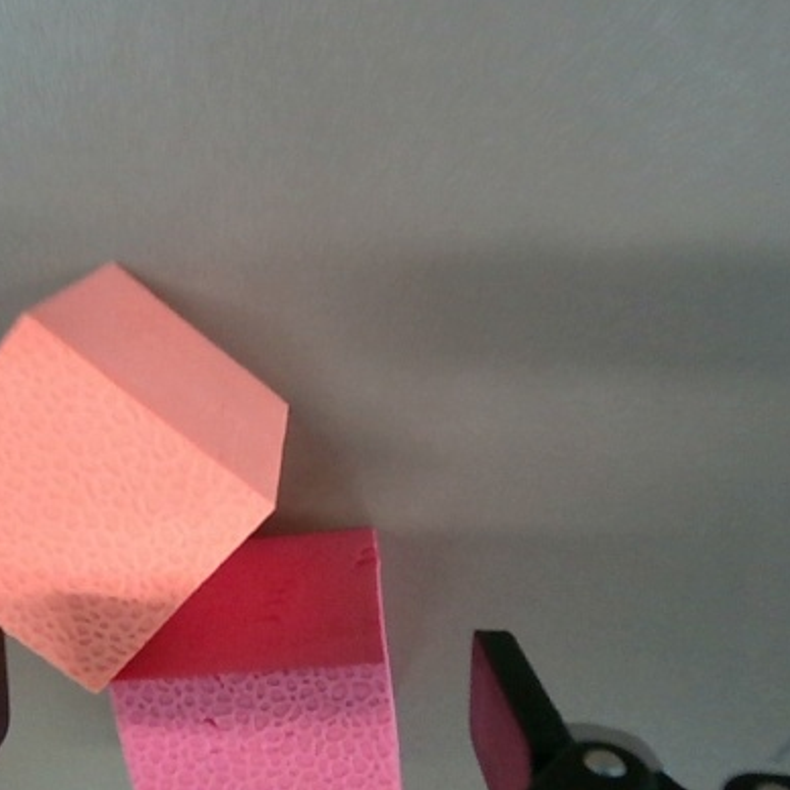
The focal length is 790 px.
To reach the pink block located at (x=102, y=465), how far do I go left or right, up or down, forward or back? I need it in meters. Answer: Left 0.024 metres; up 0.047 metres; back 0.012 metres
